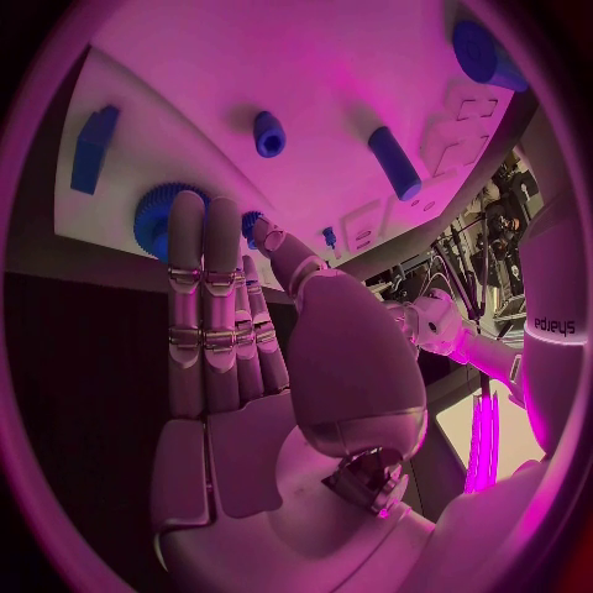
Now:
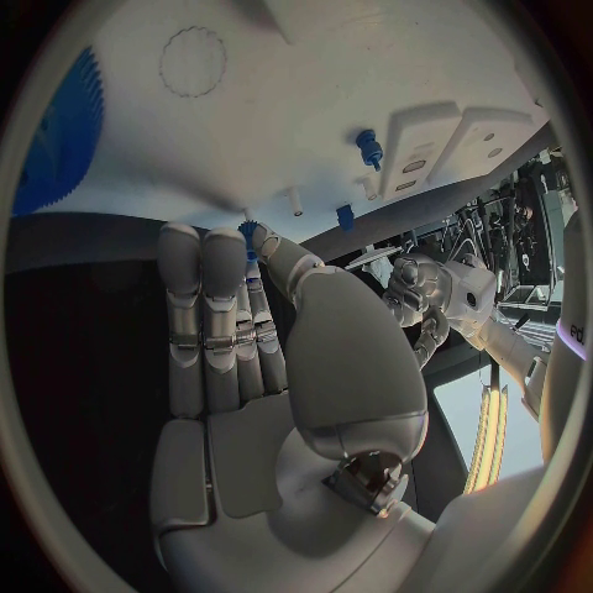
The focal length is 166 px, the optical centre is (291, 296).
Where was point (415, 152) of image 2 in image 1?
[360, 229]
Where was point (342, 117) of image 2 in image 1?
[312, 226]
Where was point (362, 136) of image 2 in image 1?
[325, 231]
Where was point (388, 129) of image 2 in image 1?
[340, 223]
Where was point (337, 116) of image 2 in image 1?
[310, 227]
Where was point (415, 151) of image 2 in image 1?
[360, 229]
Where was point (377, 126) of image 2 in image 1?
[333, 224]
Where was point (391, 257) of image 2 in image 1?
[383, 293]
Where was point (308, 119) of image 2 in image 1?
[295, 231]
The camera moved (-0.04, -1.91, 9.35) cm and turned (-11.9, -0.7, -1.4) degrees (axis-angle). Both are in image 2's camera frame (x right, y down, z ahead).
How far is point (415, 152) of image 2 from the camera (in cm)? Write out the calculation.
Same point in image 1: (360, 229)
Lens distortion: too large to triangulate
Estimated depth ~ 8.9 cm
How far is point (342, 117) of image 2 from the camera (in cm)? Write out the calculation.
Same point in image 1: (312, 226)
Lens distortion: too large to triangulate
Estimated depth ~ 6.8 cm
